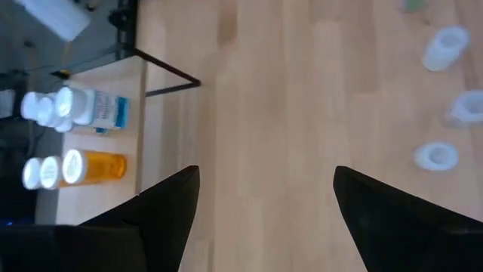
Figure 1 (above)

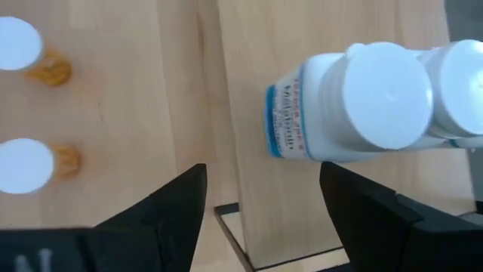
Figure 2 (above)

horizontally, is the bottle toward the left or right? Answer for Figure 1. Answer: Left
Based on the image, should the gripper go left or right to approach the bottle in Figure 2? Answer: Right
